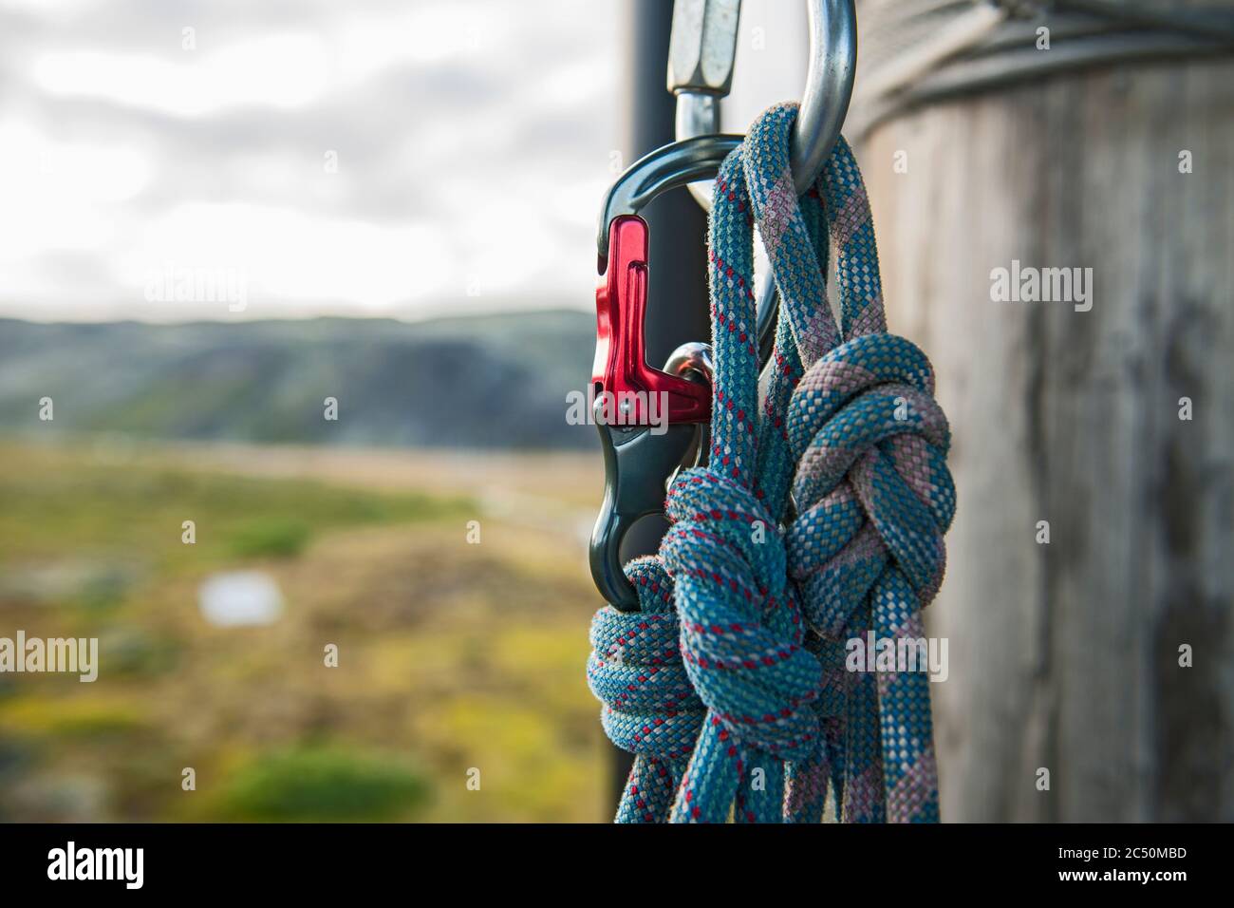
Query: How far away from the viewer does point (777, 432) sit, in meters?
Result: 0.309 m
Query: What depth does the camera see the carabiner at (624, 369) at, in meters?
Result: 0.306 m
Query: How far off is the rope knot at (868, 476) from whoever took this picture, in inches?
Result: 11.7 in
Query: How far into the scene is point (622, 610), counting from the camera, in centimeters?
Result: 32.2 cm
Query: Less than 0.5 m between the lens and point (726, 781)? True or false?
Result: true
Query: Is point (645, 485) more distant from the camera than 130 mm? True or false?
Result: true
